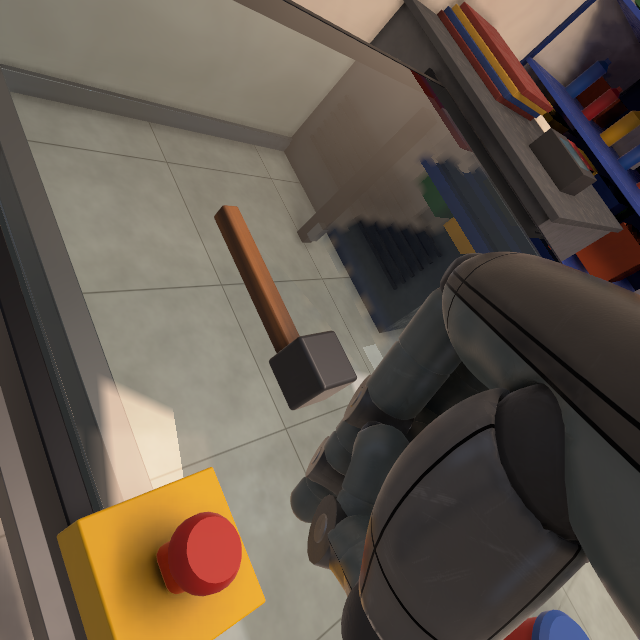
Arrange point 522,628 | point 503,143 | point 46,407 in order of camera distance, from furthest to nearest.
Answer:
1. point 503,143
2. point 522,628
3. point 46,407

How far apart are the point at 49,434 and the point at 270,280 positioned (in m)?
0.297

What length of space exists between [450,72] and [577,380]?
2.122m

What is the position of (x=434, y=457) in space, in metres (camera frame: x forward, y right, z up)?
(0.090, 0.021, -0.025)

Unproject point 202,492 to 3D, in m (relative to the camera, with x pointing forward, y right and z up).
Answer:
(0.390, -0.092, -0.135)

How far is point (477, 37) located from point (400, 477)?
2411 mm

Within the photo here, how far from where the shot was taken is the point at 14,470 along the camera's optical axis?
93.6 centimetres

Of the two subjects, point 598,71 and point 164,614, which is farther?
point 598,71

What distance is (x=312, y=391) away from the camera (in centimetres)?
52.4

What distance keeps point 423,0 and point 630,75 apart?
241.1cm

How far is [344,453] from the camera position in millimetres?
171

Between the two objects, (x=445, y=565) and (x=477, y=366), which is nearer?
(x=445, y=565)

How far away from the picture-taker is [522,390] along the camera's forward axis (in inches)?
3.53

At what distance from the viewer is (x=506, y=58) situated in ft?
6.754

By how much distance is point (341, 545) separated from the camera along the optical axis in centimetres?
13.2

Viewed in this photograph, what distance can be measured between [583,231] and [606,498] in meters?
2.482

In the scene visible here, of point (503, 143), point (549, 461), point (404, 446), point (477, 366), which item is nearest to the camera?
point (549, 461)

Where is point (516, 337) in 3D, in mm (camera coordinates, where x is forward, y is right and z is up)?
(97, 38, -3)

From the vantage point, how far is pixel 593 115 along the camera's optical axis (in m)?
3.018

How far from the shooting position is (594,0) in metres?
2.546

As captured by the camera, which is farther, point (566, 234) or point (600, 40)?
point (600, 40)

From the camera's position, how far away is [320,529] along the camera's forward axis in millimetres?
148

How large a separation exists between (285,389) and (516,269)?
1.486ft
